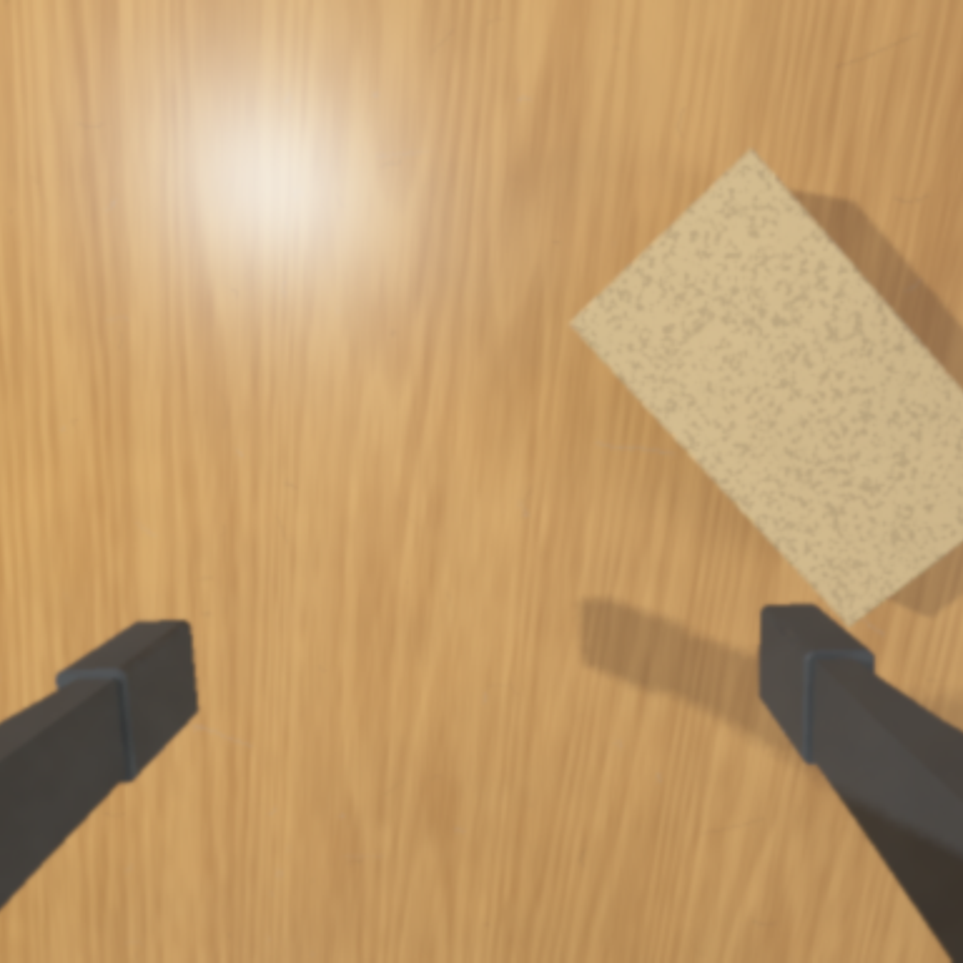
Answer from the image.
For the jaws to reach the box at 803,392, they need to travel 0.070 m right, 0.044 m up and 0.050 m forward.
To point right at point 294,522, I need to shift 0.065 m left and 0.000 m up.
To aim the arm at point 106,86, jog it 0.112 m left and 0.129 m up.
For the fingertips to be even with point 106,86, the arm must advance 0.113 m.
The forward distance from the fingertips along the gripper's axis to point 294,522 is 0.119 m.
